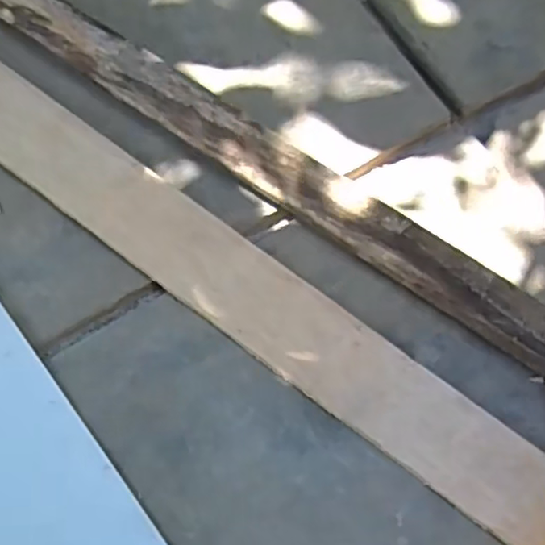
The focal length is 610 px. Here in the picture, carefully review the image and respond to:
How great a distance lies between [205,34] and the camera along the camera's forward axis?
0.712 metres

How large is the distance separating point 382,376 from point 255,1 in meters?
0.446

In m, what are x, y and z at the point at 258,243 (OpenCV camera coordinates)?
(-0.016, -0.026, 0.635)

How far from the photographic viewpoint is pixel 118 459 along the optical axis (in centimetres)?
54.0

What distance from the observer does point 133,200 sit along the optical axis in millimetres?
625

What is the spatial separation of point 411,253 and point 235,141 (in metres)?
0.204

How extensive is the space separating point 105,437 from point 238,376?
5.39 inches

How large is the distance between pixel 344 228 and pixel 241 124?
143 mm

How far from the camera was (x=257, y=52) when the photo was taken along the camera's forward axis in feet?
2.330

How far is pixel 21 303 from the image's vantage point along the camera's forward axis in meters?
0.593

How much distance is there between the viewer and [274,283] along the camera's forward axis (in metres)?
0.604

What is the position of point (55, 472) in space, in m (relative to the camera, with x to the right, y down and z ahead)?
(-0.203, 0.187, 0.534)

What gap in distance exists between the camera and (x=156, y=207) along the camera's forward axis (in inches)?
24.46

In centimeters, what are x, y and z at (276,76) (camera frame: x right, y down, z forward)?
(0.2, -20.8, 70.1)

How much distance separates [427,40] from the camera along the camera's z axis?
724 millimetres

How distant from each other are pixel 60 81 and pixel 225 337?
0.335 metres

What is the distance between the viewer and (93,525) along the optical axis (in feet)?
1.696
